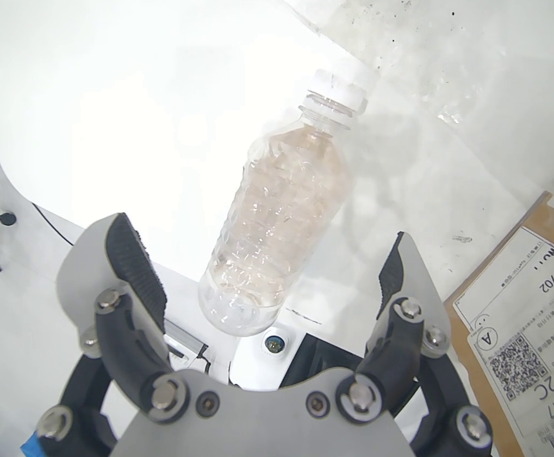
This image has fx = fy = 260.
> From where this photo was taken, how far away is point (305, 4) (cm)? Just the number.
14.8
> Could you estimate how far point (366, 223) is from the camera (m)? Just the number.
0.200
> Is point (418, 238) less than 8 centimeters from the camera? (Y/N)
N
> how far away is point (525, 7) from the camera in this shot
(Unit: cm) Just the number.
12.7
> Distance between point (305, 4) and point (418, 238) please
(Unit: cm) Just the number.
17.6
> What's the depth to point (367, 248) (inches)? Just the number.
8.2
